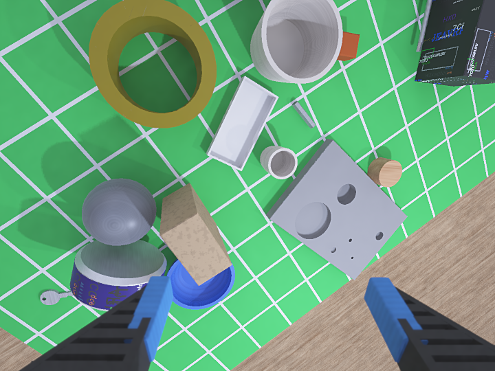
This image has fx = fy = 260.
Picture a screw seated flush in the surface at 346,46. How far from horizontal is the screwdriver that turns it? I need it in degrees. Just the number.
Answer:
90
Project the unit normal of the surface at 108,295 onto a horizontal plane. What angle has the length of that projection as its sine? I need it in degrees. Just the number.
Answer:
7
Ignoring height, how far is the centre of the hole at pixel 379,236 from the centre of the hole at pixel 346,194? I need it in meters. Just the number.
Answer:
0.100
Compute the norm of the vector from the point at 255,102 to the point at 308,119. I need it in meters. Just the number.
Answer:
0.069
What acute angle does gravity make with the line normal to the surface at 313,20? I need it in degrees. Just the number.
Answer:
83
